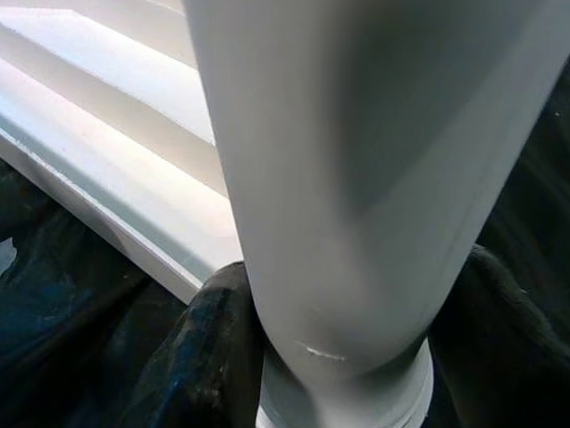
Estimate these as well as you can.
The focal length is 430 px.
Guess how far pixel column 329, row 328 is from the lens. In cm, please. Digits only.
6.2
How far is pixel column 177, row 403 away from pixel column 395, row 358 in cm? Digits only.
3.6
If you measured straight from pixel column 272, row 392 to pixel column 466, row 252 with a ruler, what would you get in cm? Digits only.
4.9
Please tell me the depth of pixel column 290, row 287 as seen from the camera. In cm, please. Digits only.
6.1
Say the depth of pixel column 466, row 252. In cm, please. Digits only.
6.0
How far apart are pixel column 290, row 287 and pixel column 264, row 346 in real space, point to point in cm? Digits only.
2.0
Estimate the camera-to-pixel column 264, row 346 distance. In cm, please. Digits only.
7.5
